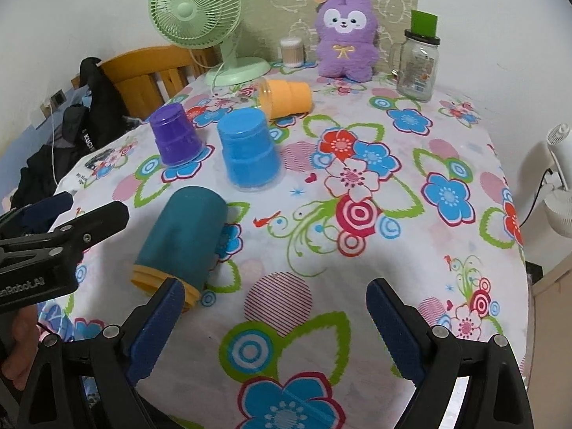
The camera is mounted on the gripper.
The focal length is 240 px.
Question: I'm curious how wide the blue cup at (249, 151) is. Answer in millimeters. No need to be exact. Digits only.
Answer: 57

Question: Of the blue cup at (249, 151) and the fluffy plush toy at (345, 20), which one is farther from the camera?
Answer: fluffy plush toy

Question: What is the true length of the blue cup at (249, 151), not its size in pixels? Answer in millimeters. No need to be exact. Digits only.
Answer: 92

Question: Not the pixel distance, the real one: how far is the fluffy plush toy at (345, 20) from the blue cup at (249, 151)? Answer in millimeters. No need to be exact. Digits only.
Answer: 395

